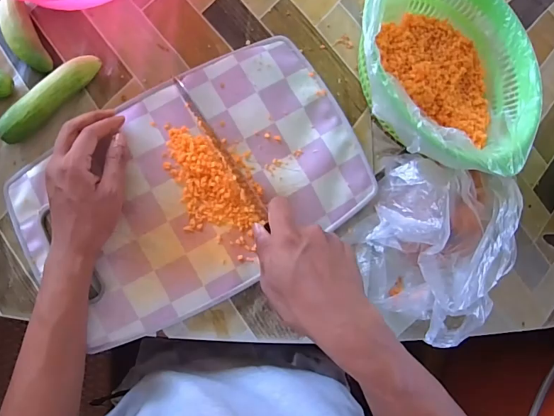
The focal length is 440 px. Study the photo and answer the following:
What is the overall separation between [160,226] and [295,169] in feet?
0.486

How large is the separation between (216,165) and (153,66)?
134 mm

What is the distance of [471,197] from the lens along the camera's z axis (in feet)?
1.520

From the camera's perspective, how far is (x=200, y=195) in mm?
431

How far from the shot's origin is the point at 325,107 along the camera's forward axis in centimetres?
46.2

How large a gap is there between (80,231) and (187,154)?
13.2cm

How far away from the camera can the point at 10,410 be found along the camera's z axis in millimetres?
317

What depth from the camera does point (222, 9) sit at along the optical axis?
1.546 feet

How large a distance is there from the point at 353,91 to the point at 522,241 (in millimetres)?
314

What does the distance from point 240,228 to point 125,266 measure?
120mm

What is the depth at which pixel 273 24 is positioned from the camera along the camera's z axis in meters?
0.482

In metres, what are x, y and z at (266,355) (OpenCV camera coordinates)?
(-0.007, 0.184, 0.529)

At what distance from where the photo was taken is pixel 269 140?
0.449 meters

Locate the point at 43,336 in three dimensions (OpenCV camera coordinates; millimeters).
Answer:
(-203, 120, 339)

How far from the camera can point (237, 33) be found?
1.547ft

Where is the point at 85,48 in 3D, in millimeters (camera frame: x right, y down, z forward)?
(-208, -181, 433)

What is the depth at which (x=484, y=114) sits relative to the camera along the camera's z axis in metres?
0.474
